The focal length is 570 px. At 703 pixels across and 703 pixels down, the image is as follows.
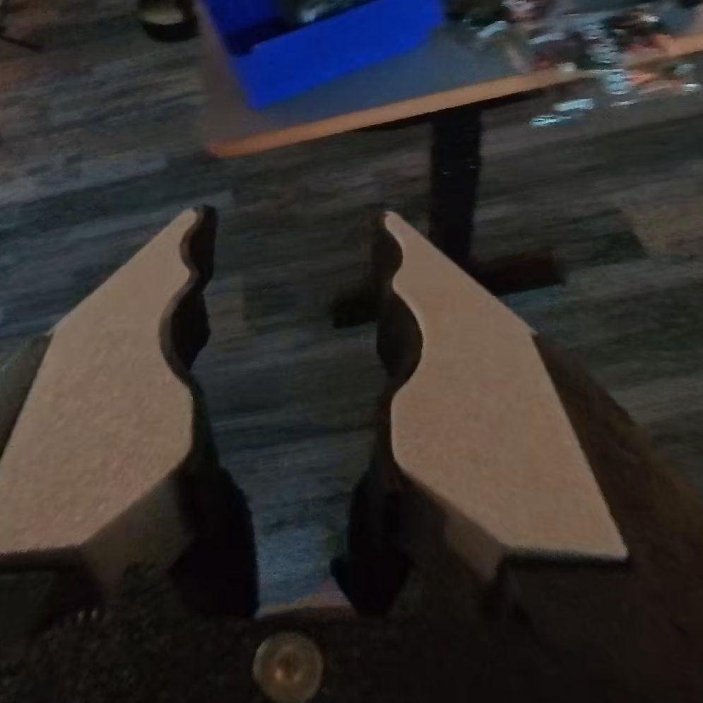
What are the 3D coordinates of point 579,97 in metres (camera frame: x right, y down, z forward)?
(0.280, -0.319, 0.696)

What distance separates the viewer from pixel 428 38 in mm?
770

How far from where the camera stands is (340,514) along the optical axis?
4.109ft

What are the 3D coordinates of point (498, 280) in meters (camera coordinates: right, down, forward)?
(0.353, -0.184, 1.418)

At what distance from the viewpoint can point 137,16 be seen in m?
2.086

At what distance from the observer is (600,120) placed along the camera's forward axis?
63.77 inches

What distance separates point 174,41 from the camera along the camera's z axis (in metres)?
1.991

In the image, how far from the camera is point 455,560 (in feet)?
0.232

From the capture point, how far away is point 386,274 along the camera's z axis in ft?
0.363

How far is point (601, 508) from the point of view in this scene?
2.87 inches

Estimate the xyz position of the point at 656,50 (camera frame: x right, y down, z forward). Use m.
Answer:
(0.379, -0.380, 0.703)

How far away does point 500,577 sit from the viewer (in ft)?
0.225
